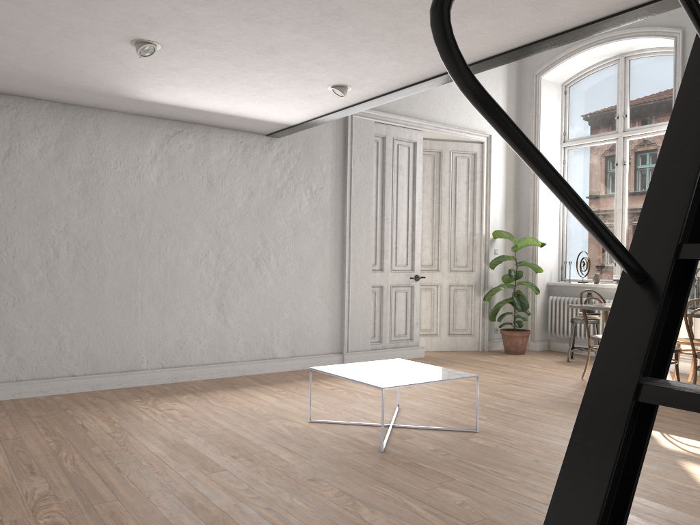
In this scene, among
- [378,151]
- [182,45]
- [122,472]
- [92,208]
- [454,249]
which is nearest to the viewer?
[122,472]

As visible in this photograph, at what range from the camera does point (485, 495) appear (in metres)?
3.03

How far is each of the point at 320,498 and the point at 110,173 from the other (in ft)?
12.1

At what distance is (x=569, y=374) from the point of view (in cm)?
652

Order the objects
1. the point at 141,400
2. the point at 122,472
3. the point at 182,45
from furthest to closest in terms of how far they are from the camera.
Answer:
1. the point at 141,400
2. the point at 182,45
3. the point at 122,472

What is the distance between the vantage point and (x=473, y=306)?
817 centimetres

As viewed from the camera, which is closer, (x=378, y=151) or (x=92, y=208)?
(x=92, y=208)

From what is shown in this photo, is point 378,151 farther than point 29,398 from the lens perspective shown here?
Yes

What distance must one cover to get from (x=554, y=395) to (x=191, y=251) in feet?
11.9

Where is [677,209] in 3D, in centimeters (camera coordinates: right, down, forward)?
(54, -10, 101)

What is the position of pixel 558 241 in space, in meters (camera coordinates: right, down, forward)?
(2.95, -0.37, 8.55)

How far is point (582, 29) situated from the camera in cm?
330

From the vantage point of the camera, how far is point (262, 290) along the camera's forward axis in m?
6.26

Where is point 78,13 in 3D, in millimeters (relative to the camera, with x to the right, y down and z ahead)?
(-1455, -1362, 3246)

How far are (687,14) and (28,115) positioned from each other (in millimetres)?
5136

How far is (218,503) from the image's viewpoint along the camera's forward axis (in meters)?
2.87

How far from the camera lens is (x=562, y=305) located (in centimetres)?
807

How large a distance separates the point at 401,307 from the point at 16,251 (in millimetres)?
4211

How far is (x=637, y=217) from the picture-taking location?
7.68 metres

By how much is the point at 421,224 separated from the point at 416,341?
4.78ft

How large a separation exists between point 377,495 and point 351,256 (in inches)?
162

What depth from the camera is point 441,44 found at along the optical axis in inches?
28.5

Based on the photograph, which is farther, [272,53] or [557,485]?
[272,53]
